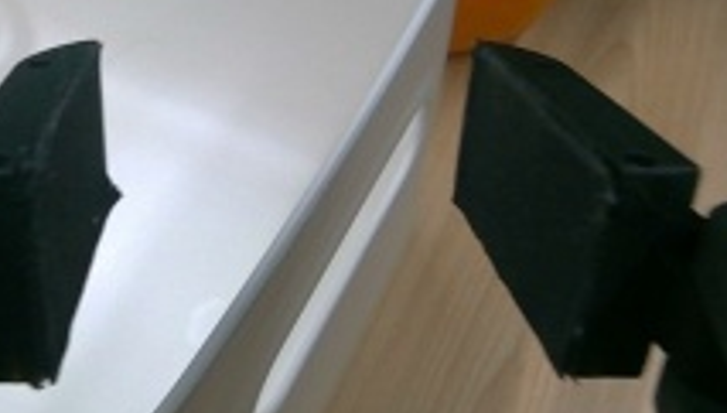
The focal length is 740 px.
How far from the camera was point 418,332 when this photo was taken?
0.870ft

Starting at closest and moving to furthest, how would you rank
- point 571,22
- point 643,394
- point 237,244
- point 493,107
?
1. point 493,107
2. point 643,394
3. point 237,244
4. point 571,22

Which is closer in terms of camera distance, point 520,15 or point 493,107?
point 493,107

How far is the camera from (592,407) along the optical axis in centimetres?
25.5

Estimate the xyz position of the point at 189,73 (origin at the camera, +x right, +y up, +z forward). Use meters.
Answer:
(-0.071, 0.054, 0.293)

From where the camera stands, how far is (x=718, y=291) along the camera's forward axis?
0.076 metres

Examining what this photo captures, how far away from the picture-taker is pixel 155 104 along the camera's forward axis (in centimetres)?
29.9

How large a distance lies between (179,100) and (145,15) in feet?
0.124

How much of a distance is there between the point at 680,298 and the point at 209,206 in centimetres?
22.0

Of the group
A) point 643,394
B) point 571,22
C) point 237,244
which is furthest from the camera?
point 571,22

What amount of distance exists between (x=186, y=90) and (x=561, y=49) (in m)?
0.167

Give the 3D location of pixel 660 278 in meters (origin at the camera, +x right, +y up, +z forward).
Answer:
(0.031, -0.007, 0.085)

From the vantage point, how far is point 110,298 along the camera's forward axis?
262 millimetres

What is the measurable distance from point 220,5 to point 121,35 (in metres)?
0.054

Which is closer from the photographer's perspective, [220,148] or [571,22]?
[220,148]

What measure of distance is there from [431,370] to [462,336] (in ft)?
0.054

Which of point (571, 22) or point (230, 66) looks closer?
point (230, 66)

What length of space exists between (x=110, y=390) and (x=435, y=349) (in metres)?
0.110

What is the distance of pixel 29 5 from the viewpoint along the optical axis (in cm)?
30.1

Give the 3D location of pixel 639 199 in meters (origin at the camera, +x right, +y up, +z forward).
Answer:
(0.027, 0.001, 0.081)

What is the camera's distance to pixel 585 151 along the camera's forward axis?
0.084m

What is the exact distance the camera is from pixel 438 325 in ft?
0.877

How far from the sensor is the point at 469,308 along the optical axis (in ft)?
0.888
